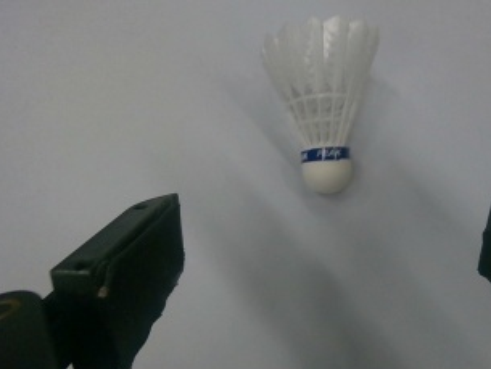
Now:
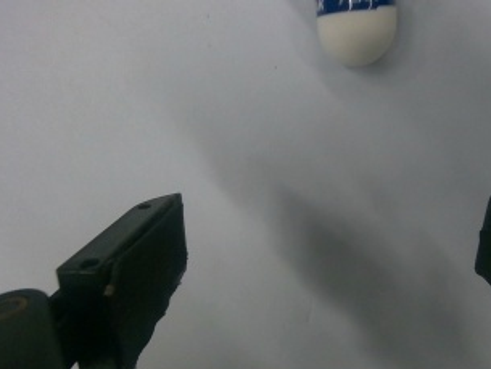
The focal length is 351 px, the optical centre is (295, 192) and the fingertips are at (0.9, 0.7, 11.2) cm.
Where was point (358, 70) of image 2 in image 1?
[328, 196]
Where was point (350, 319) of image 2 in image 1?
out of view
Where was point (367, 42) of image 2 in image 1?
[334, 180]
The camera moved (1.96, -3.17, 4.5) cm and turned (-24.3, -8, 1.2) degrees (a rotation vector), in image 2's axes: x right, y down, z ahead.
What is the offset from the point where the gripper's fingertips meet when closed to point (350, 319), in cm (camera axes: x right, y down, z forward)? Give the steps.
In image 1: out of view, so can't triangulate
Estimated depth ≈ 14.0 cm
Right of the camera = (x - centre x) × depth / focal length = (350 - 295) × 14.0 / 351 = 2.2 cm
Down from the camera = (y - centre y) × depth / focal length = (319 - 192) × 14.0 / 351 = 5.1 cm
Offset = (right, down, depth) - fingertips = (2.2, 5.1, 14.0) - (0.9, 0.7, 11.2) = (1.3, 4.4, 2.8) cm
Would the fingertips close on that exact spot? no
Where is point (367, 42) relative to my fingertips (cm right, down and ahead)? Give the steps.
In image 1: (334, 180)
Lens distortion: small
Without the rotation = (334, 180) rotated by (24.3, 8, -1.2) degrees = (391, 14)
Shift in y = 14 - 42 = -28 px
Pixels from centre = 14 - 192 = -178 px
Depth = (focal length × move down - pixels from centre × move ahead) / shift = (351 × (-3.17) - (-178) × 4.5) / (-28) = (-1112.67 - (-801)) / (-28) = -311.67 / (-28) = 11.1 cm
Right of the camera = (x - centre x) × depth / focal length = (367 - 295) × 11.1 / 351 = 2.3 cm
Down from the camera = (y - centre y) × depth / focal length = (42 - 192) × 11.1 / 351 = -4.7 cm
Offset = (right, down, depth) - fingertips = (2.3, -4.7, 11.1) - (0.9, 0.7, 11.2) = (1.4, -5.4, -0.1) cm
Would the fingertips close on that exact spot? no
